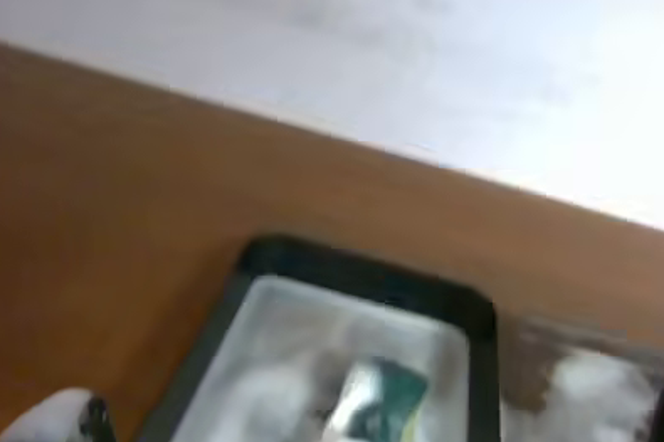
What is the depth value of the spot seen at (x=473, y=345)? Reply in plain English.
16.2 in from the camera.

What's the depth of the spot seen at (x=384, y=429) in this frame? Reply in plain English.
That's 12.0 in.

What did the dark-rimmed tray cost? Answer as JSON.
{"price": null, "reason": "A photo can't show what it cost."}

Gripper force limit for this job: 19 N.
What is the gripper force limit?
19 N

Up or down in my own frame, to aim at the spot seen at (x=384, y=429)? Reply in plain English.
Go down.

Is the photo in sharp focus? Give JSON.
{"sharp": false, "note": "The whole image is blurry."}

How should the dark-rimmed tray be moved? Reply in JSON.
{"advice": "Grip it firmly by the rim and keep it level so nothing inside slides or spills."}

